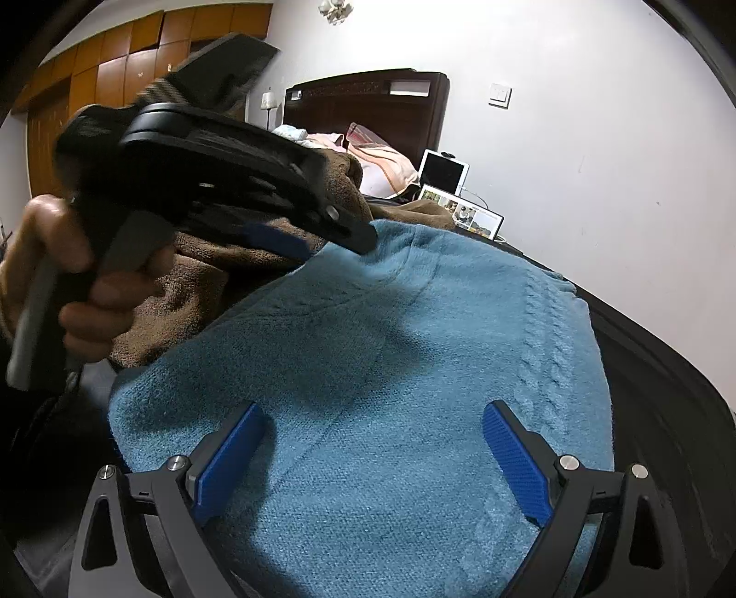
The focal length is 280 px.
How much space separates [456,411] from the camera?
0.110 meters

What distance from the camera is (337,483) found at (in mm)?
87

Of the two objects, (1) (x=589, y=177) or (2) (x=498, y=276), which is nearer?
(2) (x=498, y=276)

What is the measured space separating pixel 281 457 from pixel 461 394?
3.04 inches

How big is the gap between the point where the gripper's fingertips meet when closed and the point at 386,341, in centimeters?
3.0

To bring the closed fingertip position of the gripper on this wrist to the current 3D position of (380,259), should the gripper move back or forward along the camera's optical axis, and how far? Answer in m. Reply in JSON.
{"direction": "forward", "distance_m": 0.062}

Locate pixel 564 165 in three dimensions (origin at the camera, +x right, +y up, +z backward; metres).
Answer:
(0.617, 0.507, -0.645)

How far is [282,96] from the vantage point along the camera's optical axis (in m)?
1.879

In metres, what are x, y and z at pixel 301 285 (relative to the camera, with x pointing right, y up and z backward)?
(-0.036, 0.021, -0.146)

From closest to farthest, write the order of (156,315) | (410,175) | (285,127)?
1. (156,315)
2. (410,175)
3. (285,127)

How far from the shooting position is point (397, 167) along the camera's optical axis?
98.0cm

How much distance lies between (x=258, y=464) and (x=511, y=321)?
0.140 meters

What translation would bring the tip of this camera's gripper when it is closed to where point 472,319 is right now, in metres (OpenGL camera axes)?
(0.054, 0.039, -0.019)

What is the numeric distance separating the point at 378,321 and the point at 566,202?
36.18 inches

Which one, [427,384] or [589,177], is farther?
[589,177]

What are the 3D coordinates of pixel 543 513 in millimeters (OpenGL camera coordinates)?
(48, -53, -55)

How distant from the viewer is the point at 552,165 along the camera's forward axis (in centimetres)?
68.1

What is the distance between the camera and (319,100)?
1470 millimetres

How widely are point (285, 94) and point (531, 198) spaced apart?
7.499 feet

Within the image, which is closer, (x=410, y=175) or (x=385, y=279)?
(x=385, y=279)

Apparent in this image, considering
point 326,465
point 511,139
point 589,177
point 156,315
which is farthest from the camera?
point 511,139

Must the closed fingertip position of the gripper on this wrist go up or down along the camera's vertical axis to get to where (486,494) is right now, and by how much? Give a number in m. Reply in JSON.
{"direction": "down", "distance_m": 0.023}

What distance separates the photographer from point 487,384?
11.7cm

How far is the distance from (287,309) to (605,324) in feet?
1.222

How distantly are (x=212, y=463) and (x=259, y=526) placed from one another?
0.087ft

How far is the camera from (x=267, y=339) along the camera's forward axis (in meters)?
0.119

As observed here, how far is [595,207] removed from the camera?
0.615 metres
